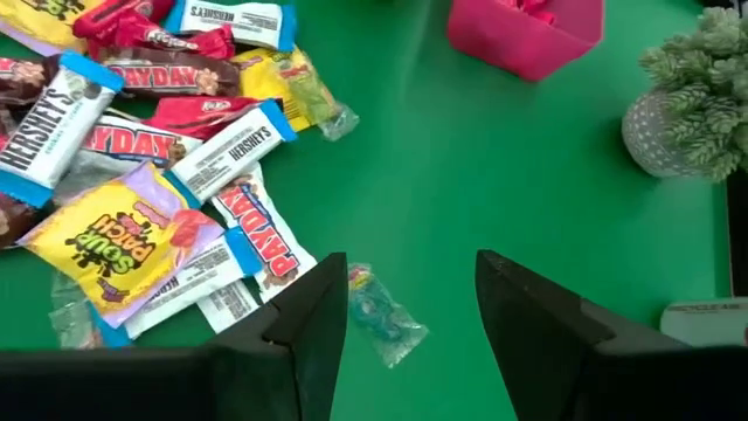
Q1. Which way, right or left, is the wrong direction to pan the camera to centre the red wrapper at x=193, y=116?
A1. Right.

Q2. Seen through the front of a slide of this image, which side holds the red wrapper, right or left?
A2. Left.

